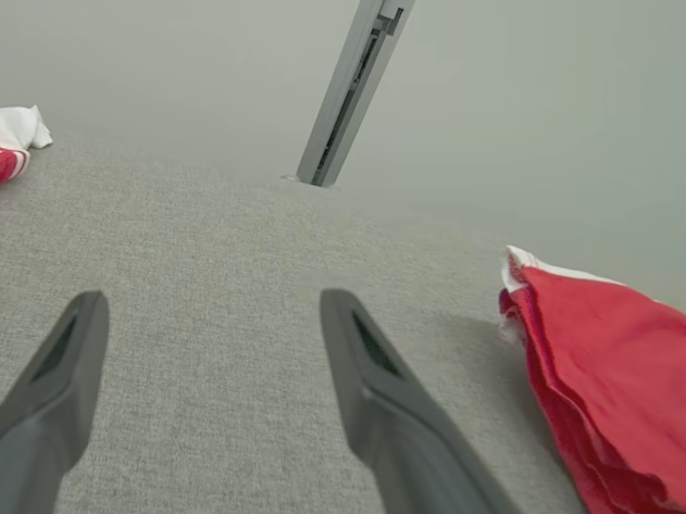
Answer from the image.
**Checking: how far is the spot at pixel [587, 498] from my camera right now?**
252mm.

**Find the distance between the spot at pixel [544, 303] and the camera.**
294mm.

**The spot at pixel [496, 59] to the spot at pixel [374, 349], how far?**
799mm.

**How far is the spot at pixel [374, 349] from me, looking through this camera?**
93mm.

**Camera-to-spot at pixel [354, 26] range?**
736mm.

